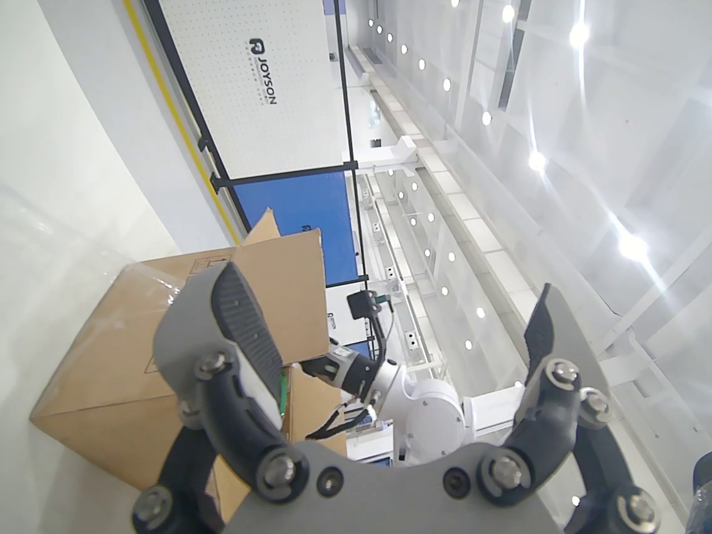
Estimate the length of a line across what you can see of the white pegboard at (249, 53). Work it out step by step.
Real span ≈ 94.4 cm
Opposite edges: (183, 67), (326, 38)
Apparent span = √((326 - 183)² + (67 - 38)²) = 146 px
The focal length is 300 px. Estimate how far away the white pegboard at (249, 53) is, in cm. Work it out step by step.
Depth = focal length × real span / apparent span = 300 × 94.4 / 146 = 194.0 cm
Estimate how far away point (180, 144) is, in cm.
194.7
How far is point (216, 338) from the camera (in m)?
0.08
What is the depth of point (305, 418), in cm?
55.2
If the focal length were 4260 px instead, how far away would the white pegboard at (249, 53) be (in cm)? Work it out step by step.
Depth = focal length × real span / apparent span = 4260 × 94.4 / 146 = 2754.4 cm
